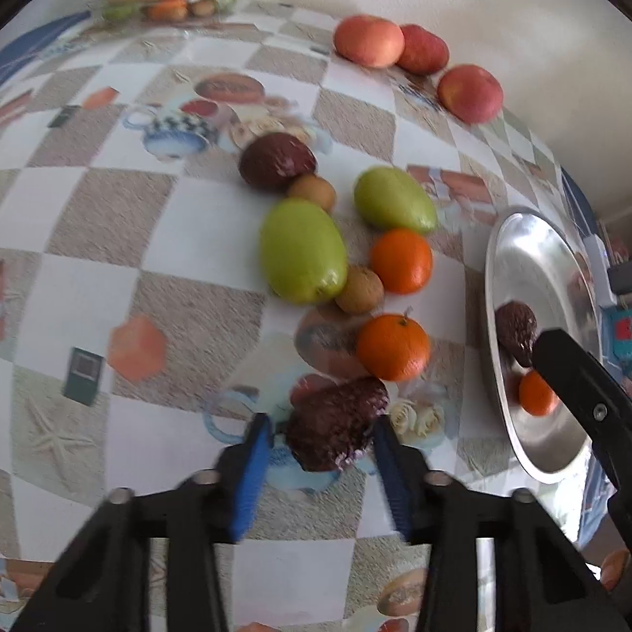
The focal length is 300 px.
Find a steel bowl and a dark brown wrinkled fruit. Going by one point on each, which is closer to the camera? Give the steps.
Steel bowl: pixel (531, 266), depth ≈ 22.8 cm
Dark brown wrinkled fruit: pixel (331, 424), depth ≈ 11.6 cm
Compare the depths: 11.6 < 22.8
Closer: dark brown wrinkled fruit
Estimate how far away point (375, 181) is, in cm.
14.3
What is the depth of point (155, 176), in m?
0.133
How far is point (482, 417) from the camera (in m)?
0.182
